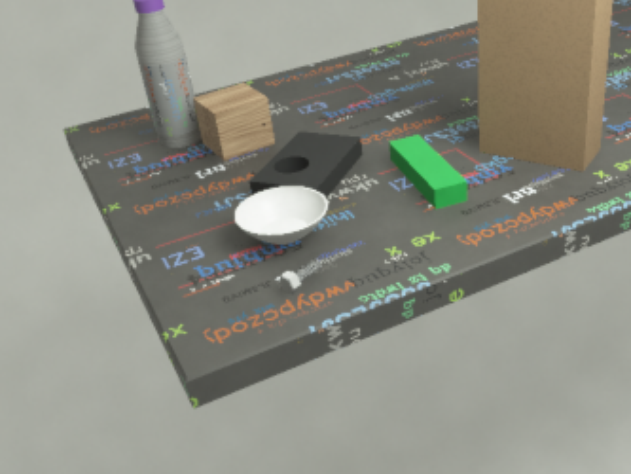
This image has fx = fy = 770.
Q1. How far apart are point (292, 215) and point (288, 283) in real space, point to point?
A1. Around 4.5 inches.

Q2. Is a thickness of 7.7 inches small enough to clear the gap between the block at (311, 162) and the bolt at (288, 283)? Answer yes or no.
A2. No.

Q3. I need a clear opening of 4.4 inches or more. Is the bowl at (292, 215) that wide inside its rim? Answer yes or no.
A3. No.

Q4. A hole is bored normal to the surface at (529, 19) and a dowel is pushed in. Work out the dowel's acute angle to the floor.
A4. Around 0°.

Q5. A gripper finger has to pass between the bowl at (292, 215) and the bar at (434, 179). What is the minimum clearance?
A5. Around 3.8 inches.

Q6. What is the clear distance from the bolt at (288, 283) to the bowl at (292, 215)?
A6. Around 1.1 inches.

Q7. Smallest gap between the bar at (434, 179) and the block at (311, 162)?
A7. Around 1.3 inches.

